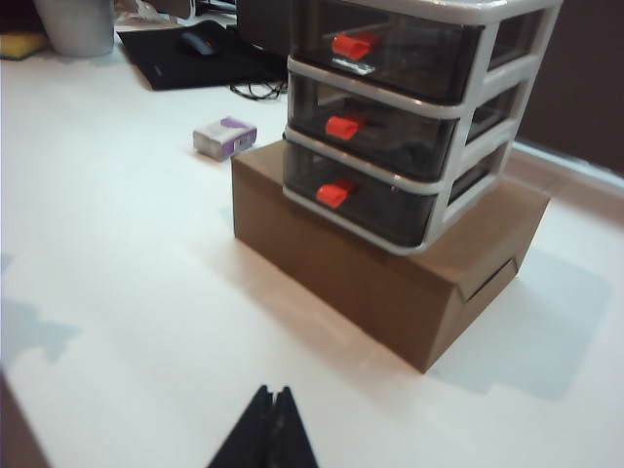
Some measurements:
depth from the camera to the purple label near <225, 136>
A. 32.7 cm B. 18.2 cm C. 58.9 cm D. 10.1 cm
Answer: C. 58.9 cm
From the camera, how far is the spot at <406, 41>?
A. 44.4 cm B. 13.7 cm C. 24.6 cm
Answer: C. 24.6 cm
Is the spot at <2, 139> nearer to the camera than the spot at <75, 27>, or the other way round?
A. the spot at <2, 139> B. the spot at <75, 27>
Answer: A. the spot at <2, 139>
